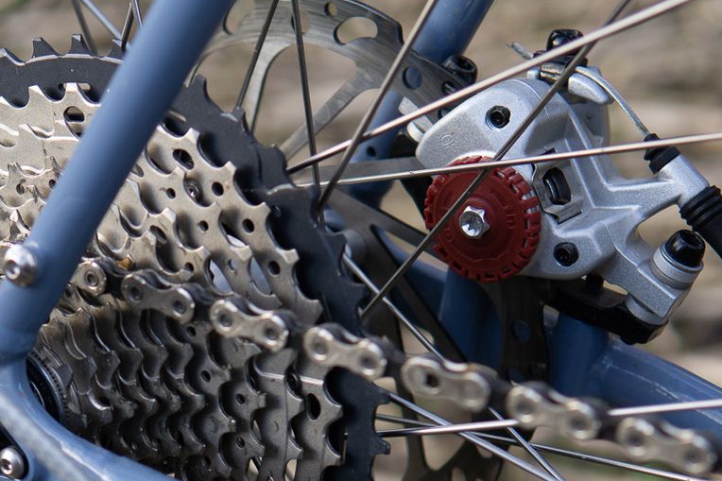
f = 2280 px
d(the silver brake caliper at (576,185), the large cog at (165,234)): 11.1 centimetres.
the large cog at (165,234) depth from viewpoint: 61.6 centimetres.
